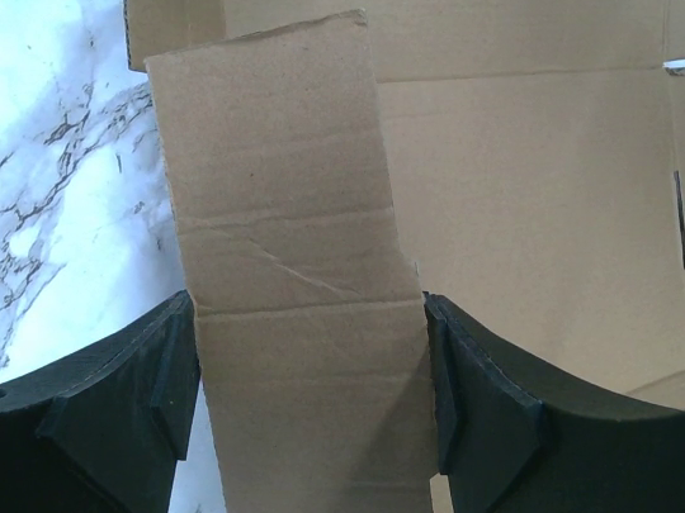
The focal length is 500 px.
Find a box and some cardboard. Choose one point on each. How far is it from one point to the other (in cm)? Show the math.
Box: pixel (556, 164), depth ~ 26.2 cm
Cardboard: pixel (305, 288), depth ~ 12.7 cm
Difference across the image ~ 13.5 cm
Depth difference = 26.2 - 12.7 = 13.5 cm
Total distance = sqrt(difference across the image**2 + depth difference**2) = sqrt(13.5**2 + 13.5**2) = 19.1 cm
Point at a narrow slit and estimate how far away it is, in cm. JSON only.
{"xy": [678, 180], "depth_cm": 29.1}
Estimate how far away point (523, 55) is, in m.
0.25
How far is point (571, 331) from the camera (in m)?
0.27
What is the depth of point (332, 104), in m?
0.12
